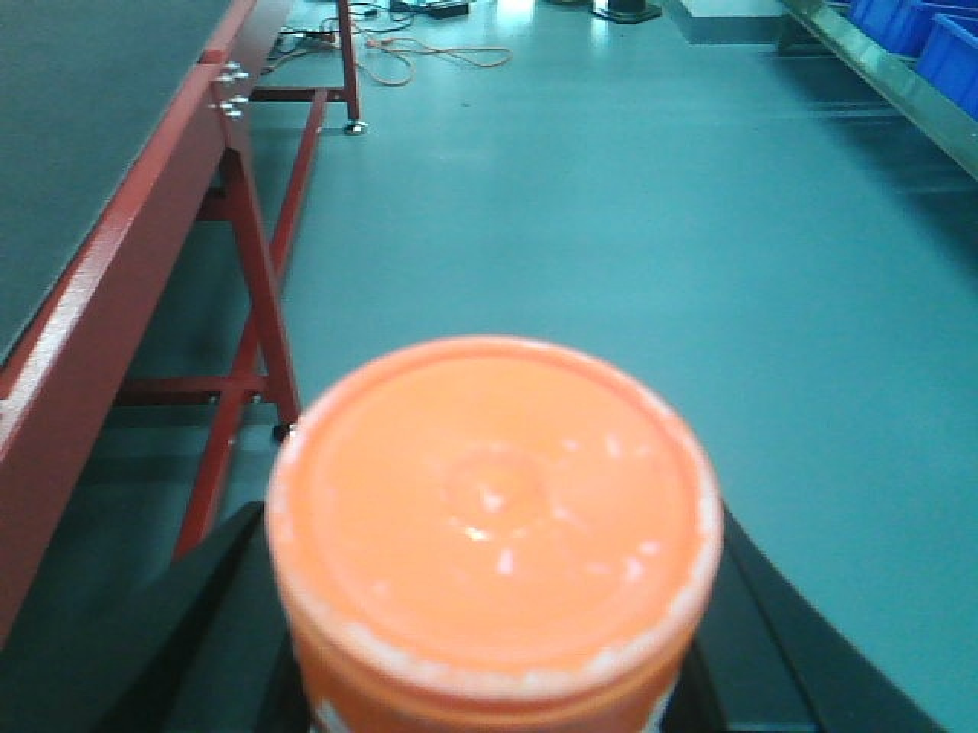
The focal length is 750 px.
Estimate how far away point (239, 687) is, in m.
0.08
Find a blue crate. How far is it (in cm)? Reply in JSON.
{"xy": [949, 60], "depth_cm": 188.2}
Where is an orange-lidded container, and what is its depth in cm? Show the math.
Position in the image: (497, 518)
Edges: (269, 534), (720, 534)
Size in the image = 720 - 269 = 451 px
Physical size ~ 5.0 cm
Depth = focal length * physical size / size in the image = 750 * 5.0 / 451 = 8.3 cm
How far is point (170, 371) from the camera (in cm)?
164.9
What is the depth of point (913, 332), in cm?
177.3
